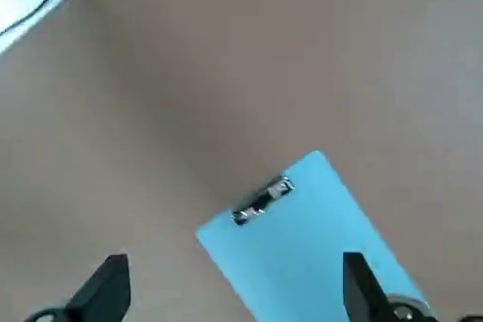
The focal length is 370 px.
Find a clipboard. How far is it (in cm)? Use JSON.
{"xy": [278, 246], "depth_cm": 54.5}
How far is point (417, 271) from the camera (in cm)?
53.3
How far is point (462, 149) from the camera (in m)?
0.519
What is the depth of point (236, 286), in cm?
55.1
